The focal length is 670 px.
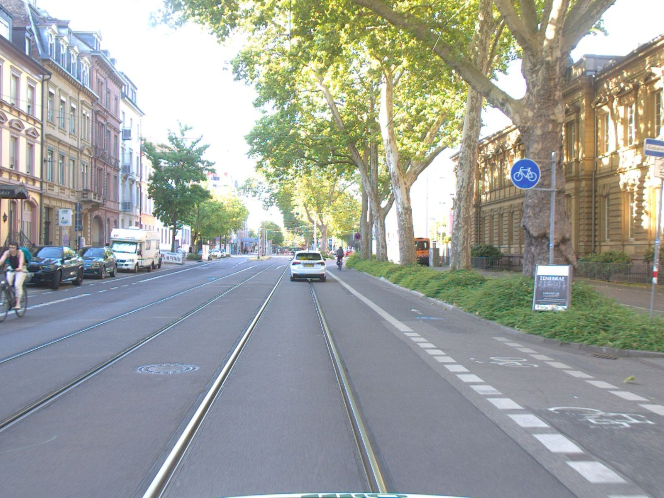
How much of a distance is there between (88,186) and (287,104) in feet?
55.8

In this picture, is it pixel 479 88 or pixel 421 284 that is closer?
pixel 479 88

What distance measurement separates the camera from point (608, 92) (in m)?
35.2

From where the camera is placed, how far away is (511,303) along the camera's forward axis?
14.7 metres

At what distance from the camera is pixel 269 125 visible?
52976mm

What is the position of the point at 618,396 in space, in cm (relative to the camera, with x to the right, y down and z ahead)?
(313, 153, 739)

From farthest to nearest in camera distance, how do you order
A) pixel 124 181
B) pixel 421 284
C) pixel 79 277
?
pixel 124 181 > pixel 79 277 > pixel 421 284

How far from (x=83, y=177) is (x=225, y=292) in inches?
1308

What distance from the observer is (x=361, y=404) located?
677 cm

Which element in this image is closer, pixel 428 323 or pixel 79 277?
pixel 428 323

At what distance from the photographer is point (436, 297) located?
21.6 meters

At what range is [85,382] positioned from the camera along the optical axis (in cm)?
754

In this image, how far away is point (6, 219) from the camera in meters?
37.6

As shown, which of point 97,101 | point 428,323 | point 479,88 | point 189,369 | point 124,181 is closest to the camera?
point 189,369

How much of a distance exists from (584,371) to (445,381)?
7.42 ft

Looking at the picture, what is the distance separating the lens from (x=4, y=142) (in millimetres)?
37270

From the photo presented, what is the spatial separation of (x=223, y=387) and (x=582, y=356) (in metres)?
5.97

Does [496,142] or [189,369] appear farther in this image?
[496,142]

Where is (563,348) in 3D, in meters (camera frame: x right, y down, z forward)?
(3.89, 1.59, 11.33)

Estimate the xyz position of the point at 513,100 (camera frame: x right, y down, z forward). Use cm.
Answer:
(428, -336, 1594)

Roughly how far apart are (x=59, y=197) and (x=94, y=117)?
36.9 feet

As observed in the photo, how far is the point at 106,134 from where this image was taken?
191 ft

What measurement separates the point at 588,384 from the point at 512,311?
6431mm
